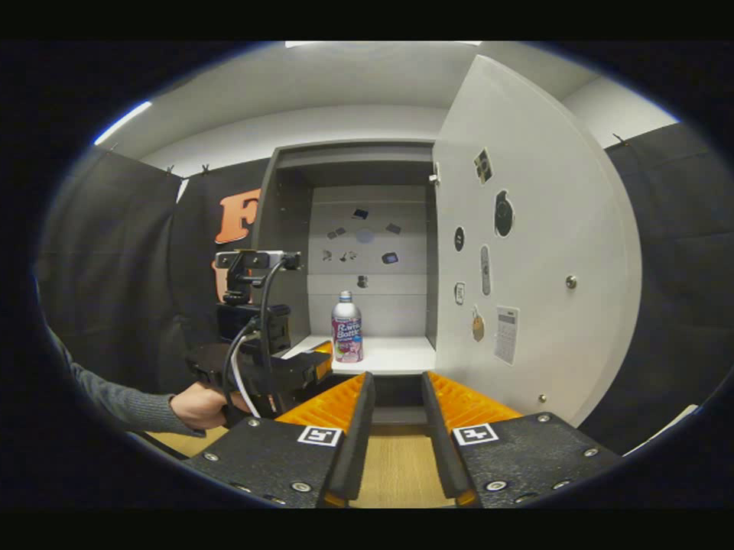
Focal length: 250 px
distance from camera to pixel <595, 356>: 7.0 cm.
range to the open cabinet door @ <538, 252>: 12.8 cm.
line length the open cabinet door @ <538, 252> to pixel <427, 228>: 65.7 cm.
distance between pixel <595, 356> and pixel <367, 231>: 78.1 cm.
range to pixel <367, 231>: 81.5 cm.
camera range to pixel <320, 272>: 82.3 cm.
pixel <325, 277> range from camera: 82.3 cm.
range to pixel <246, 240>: 103.8 cm.
